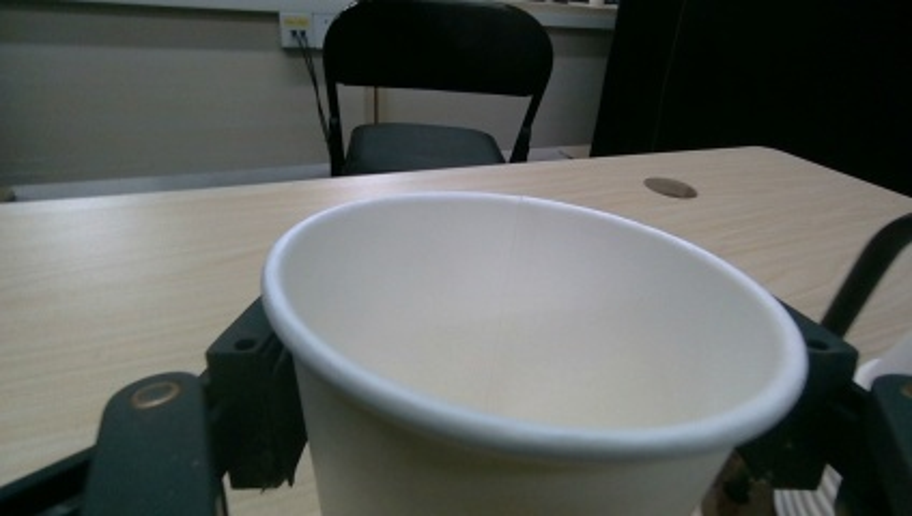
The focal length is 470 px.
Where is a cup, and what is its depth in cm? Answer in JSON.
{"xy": [532, 355], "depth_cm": 10.3}
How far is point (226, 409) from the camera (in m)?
0.071
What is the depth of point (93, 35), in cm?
108.5
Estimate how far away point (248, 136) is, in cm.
132.3
